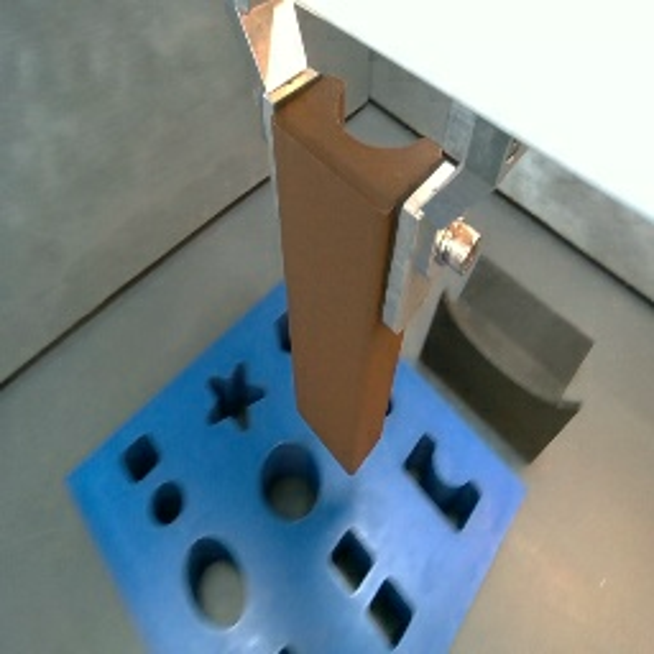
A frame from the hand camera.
Operator: Please give distance of the spot at 499,338 from the arch at 333,282. In metres, please. Just the number.
Robot: 0.305
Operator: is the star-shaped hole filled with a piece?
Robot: no, it's empty.
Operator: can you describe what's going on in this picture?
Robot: a metal gripper is holding a long brown block with a curved notch cut into it. below it, a blue board with holes in various shapes, including a star and ovals, sits on a grey surface. a dark grey piece with a curved cutout is next to the board.
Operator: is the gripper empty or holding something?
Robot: it's holding a brown block.
Operator: is the spot at 433,588 closer than 0.4 m to the camera
Robot: yes
Operator: does the arch at 333,282 sit further than 0.2 m away from the lens
Robot: no
